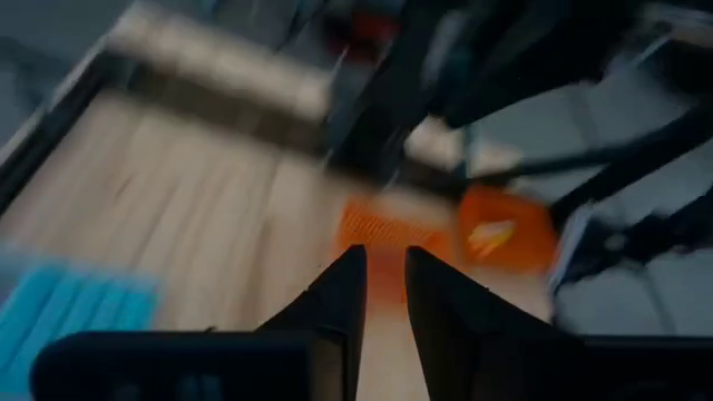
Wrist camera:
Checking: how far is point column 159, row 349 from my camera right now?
3.5 cm

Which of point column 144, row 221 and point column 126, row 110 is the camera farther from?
point column 126, row 110

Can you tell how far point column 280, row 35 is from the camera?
208.3 cm

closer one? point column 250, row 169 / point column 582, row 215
point column 250, row 169

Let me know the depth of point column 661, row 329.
204.6 cm

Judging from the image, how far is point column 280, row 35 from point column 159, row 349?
231.8 cm

